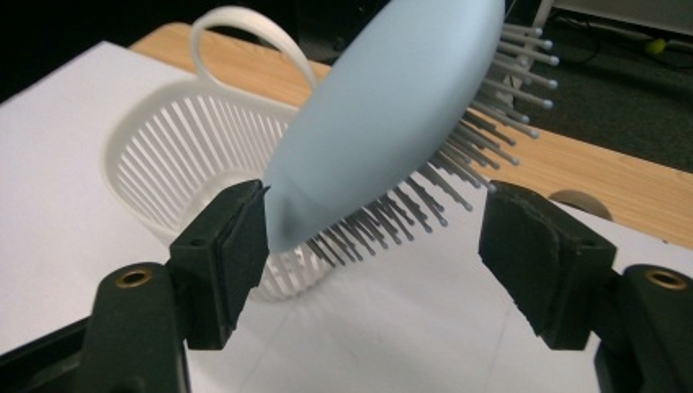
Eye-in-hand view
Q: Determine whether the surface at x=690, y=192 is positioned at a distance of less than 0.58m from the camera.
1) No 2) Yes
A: 2
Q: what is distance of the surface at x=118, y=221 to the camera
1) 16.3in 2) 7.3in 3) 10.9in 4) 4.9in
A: 3
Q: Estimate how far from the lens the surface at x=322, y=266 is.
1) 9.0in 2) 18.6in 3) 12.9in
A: 1
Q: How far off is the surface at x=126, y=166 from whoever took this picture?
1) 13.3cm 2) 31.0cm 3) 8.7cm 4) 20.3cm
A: 4
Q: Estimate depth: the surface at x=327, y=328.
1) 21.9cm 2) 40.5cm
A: 1
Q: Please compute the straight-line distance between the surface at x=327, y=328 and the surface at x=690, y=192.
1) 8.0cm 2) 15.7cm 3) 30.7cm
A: 3
